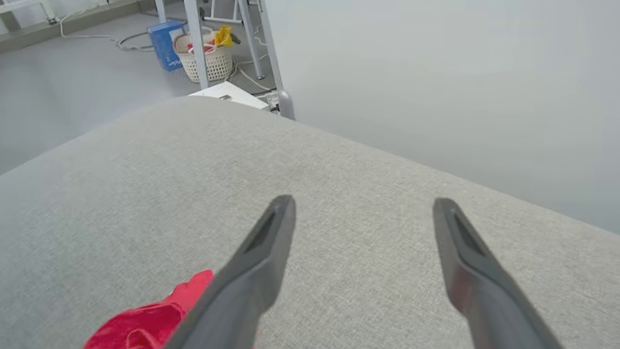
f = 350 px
(1) Pick the nearer of the spot at pixel (574, 126) and the spot at pixel (82, 50).
Solution: the spot at pixel (574, 126)
(2) Pick the nearer of the spot at pixel (138, 27) and the spot at pixel (591, 6).
Solution: the spot at pixel (591, 6)
(3) Pick the nearer of the spot at pixel (539, 168) and the spot at pixel (187, 33).
Solution: the spot at pixel (539, 168)
(4) What is the Euclidean distance between the spot at pixel (138, 27) and the spot at pixel (574, 126)?
Solution: ~305.2cm
(5) What's the distance from my viewpoint to the spot at pixel (314, 211)?
Solution: ~35.4cm
(6) How far are the spot at pixel (82, 50) and the spot at pixel (539, 168) from each other?
Solution: ~295.5cm
(7) Between the spot at pixel (591, 6) and the spot at pixel (187, 33), how far is it?
Solution: ~184.1cm
